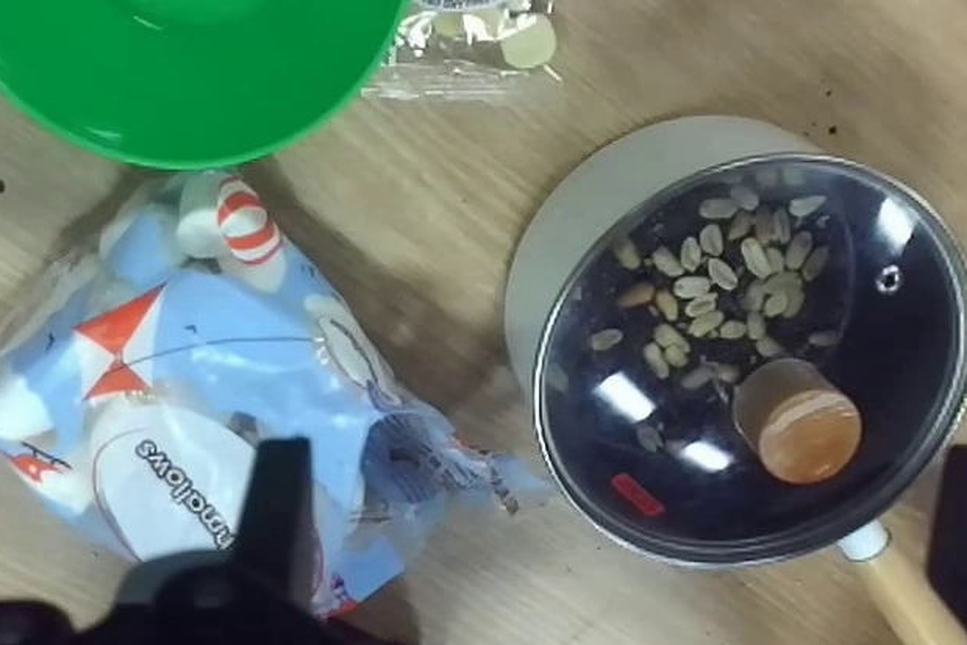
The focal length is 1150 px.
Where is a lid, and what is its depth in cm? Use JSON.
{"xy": [783, 256], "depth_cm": 49.6}
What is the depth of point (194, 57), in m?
0.430
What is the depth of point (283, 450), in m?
0.151
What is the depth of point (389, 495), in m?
0.482
